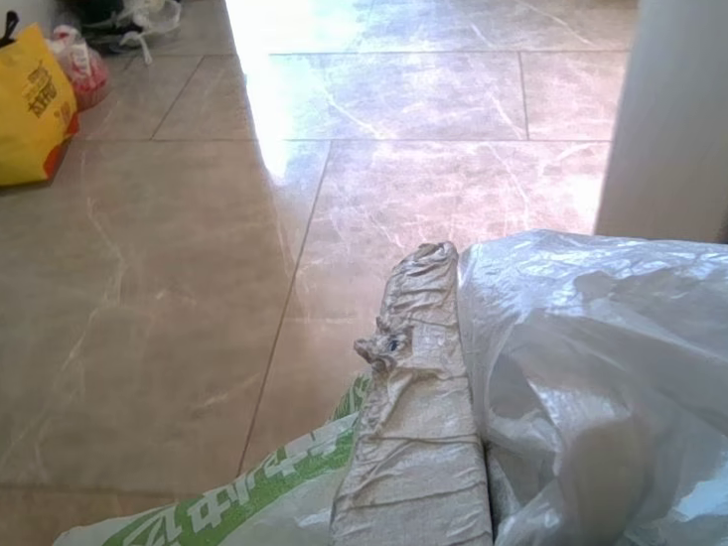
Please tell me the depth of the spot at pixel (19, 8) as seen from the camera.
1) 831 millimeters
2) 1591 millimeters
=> 2
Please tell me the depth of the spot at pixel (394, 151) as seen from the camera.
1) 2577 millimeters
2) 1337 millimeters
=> 2
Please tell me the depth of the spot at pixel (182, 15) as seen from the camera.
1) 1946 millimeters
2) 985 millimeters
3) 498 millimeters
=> 1
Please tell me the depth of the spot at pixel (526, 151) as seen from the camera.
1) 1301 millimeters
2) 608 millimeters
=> 1
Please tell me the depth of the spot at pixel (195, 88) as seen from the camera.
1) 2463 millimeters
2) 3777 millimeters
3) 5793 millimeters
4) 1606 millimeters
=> 4
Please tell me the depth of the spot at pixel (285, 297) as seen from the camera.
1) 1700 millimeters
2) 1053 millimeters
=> 2
